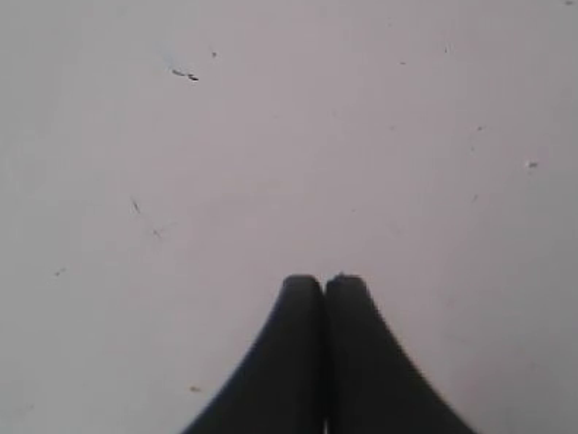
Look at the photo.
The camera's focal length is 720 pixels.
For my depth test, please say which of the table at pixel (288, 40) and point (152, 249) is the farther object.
table at pixel (288, 40)
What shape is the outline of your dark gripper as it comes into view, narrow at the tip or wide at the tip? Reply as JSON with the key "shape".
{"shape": "narrow at the tip"}
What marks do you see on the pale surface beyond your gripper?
The pale surface has small dark specks and short scuff marks scattered over it.
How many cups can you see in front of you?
None at all
